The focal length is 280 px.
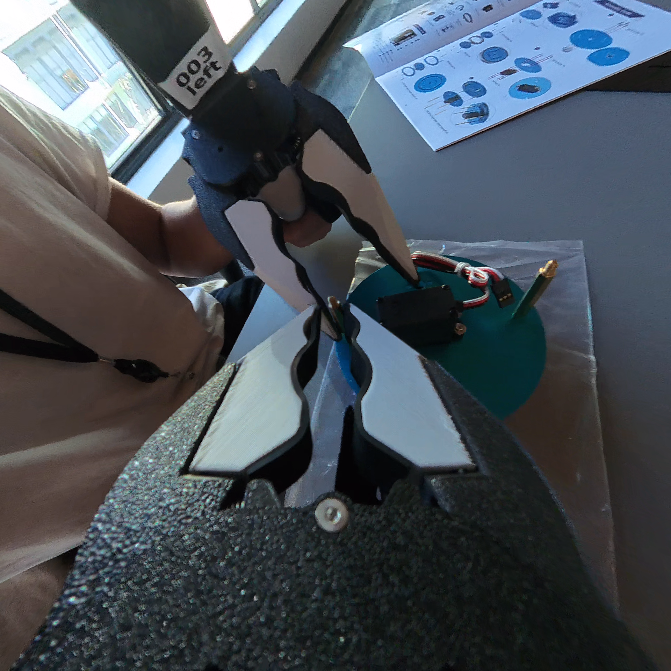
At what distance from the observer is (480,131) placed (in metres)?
0.305

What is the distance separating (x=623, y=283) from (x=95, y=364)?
449 millimetres

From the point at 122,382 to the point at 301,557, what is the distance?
0.334 m

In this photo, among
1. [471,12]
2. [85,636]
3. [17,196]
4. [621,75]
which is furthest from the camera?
[471,12]

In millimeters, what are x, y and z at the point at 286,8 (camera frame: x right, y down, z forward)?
(-373, -2470, 2125)

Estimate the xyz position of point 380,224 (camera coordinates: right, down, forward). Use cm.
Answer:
(2.5, -6.0, 15.3)

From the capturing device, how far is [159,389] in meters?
0.331

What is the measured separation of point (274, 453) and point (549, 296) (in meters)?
0.228

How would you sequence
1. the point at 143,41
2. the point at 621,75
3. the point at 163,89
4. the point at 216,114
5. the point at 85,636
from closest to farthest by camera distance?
the point at 85,636 < the point at 143,41 < the point at 163,89 < the point at 216,114 < the point at 621,75

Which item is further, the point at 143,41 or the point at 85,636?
the point at 143,41

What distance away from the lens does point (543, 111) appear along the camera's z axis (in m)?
0.294

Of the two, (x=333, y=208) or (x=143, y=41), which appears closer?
(x=143, y=41)

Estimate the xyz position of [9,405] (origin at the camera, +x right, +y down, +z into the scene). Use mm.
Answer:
(-252, 54, 217)

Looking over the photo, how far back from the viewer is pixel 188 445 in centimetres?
6.8

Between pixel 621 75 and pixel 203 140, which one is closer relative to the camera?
pixel 203 140

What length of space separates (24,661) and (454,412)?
0.290 ft

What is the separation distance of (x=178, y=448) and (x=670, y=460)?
23.4 centimetres

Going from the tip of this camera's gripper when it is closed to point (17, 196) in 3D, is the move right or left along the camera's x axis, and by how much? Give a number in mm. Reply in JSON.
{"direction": "left", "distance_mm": 262}

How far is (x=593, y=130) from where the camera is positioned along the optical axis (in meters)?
0.265

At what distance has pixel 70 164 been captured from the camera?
0.944ft

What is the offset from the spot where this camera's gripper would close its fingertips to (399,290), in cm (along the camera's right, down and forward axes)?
(4.5, -1.6, 4.2)

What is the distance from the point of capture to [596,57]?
1.004 ft

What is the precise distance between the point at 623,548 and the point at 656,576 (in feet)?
0.045

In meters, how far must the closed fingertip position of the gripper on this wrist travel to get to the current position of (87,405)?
0.270

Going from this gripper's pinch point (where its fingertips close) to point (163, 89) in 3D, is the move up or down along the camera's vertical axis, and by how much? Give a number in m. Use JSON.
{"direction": "up", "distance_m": 0.109}

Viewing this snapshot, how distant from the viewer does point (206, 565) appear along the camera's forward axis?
4.5 cm

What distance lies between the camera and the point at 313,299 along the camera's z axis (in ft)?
0.518
